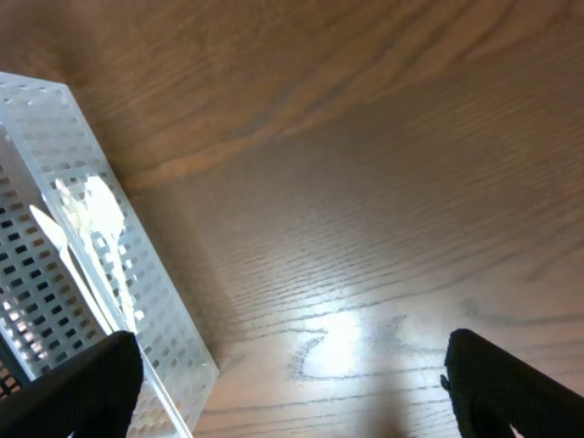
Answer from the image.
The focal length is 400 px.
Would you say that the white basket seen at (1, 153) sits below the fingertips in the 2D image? no
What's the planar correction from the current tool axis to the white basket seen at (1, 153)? left by 282 mm, down by 32 mm
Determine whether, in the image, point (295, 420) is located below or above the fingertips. below
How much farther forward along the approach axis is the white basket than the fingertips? about 303 mm
